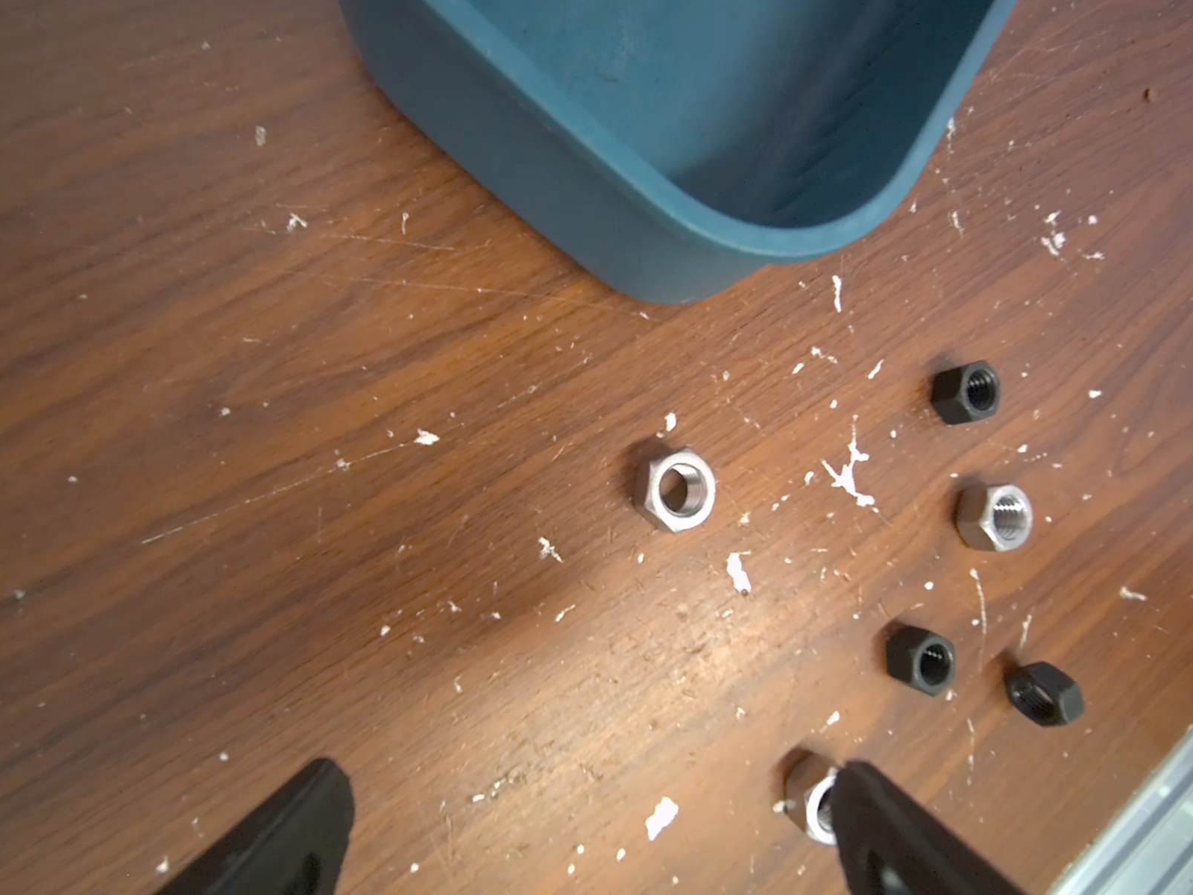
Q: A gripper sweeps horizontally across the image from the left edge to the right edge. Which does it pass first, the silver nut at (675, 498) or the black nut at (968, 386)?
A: The silver nut.
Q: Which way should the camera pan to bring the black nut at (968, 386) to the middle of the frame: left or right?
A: Right.
